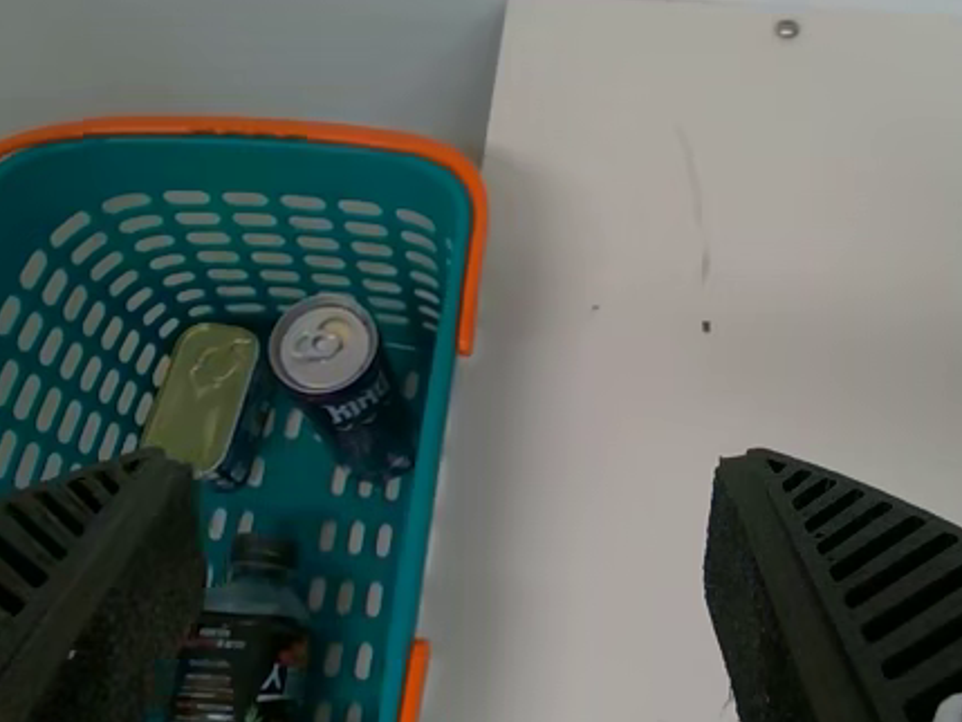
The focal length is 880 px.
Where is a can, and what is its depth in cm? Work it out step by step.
Pixel: (326, 353)
Endpoints: (302, 406), (391, 370)
Size in the image = √((391 − 302)² + (406 − 370)²) = 96 px
True size ≈ 4.9 cm
Distance = focal length × true size ÷ size in the image = 880 × 4.9 ÷ 96 = 44.9 cm
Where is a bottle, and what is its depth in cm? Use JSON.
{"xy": [241, 667], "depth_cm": 46.6}
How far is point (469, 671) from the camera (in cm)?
39.3
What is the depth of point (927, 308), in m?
0.450
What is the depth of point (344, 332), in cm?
44.7
